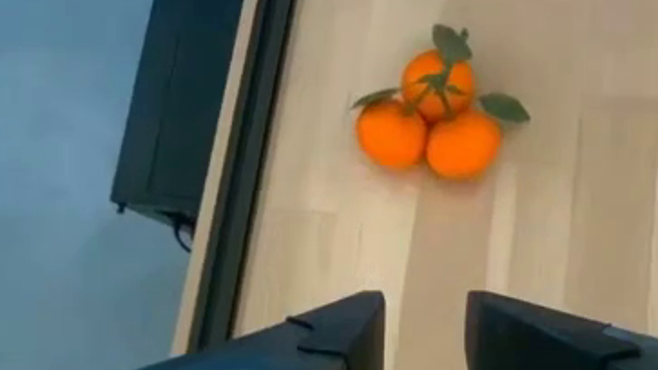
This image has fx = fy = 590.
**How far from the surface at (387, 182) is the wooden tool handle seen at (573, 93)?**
I can't tell, because I don't see any wooden tool handle.

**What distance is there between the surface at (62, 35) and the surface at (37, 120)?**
0.221 m.

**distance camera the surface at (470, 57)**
0.374 m.

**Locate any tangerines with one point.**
(428, 116)

